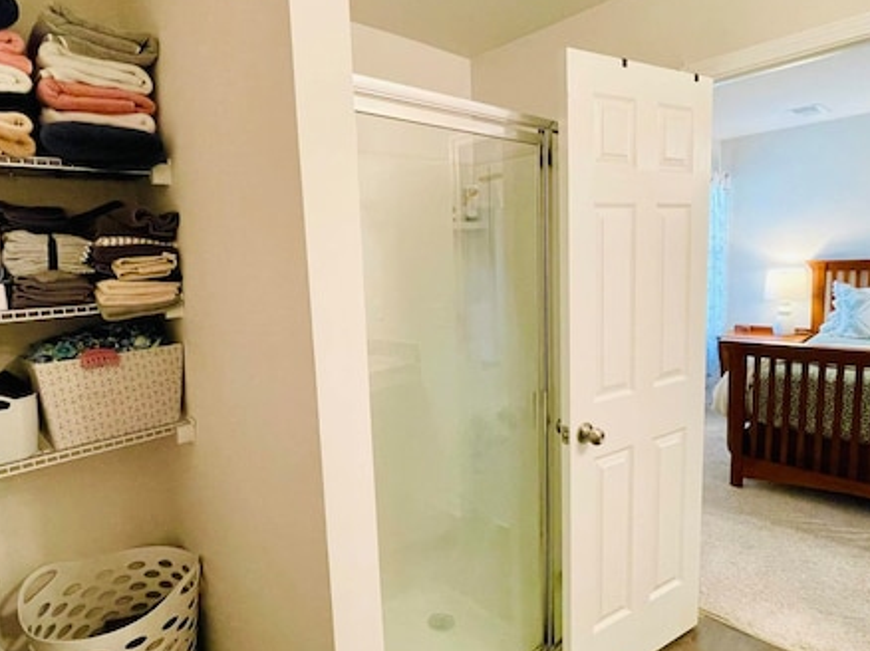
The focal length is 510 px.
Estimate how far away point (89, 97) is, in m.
1.212
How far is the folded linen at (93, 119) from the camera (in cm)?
125.0
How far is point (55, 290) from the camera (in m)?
1.222
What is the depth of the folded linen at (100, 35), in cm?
124.2
